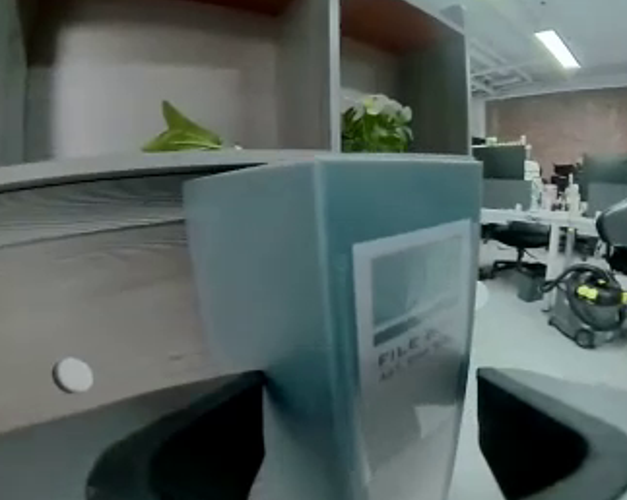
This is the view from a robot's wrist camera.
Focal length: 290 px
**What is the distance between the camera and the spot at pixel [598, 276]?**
Close to 1.283 m.

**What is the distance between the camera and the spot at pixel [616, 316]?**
Close to 1.170 m.

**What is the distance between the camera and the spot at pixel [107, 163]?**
Close to 0.189 m.

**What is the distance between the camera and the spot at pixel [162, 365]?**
Close to 0.363 m.

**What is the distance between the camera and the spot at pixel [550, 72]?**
Close to 3.128 m.

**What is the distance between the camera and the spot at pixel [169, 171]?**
Close to 0.256 m.

